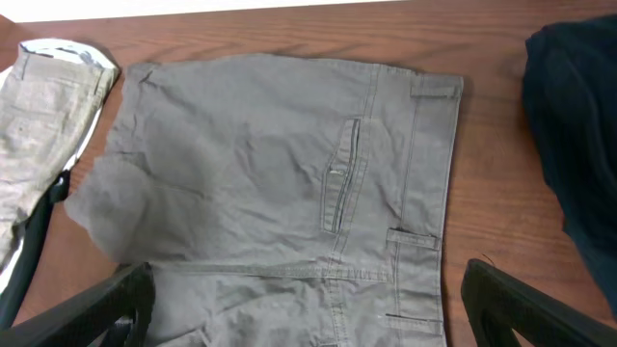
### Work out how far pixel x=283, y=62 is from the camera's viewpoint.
17.0 inches

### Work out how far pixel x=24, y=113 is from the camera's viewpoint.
21.7 inches

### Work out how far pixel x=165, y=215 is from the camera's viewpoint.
17.0 inches

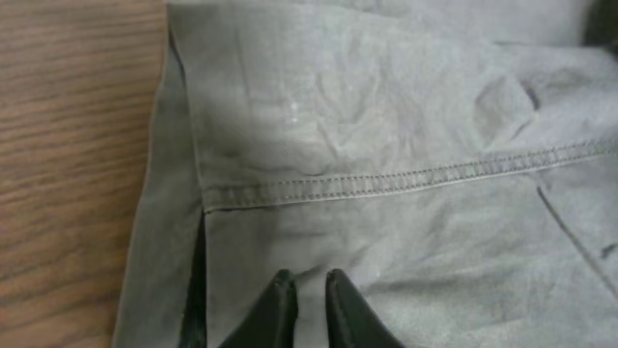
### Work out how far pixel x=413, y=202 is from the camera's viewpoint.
6.5 inches

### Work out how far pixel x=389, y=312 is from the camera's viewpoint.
5.9 inches

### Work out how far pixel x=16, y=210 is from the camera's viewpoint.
5.0 inches

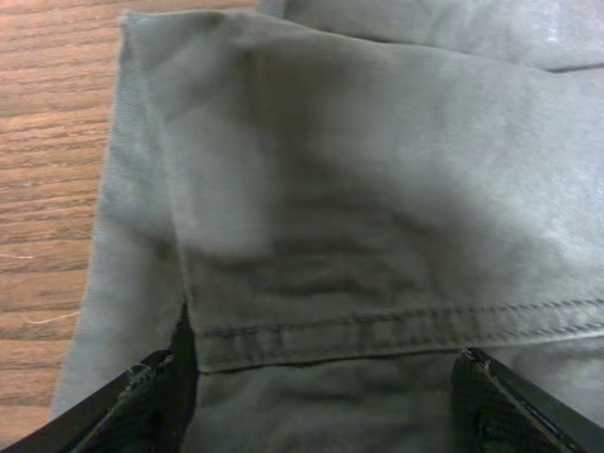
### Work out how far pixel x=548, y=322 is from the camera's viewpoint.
4.8 inches

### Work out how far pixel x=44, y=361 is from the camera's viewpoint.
5.0 inches

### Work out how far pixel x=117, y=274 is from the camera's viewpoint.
5.4 inches

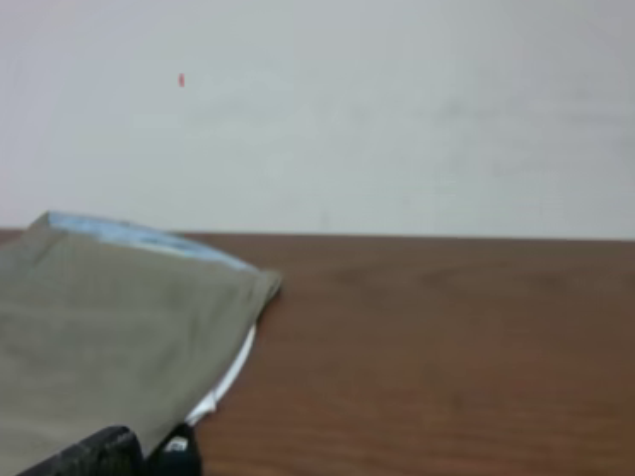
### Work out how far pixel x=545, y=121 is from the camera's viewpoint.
22.1 inches

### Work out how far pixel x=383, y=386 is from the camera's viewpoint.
15.5 inches

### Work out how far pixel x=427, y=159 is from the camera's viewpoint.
23.4 inches

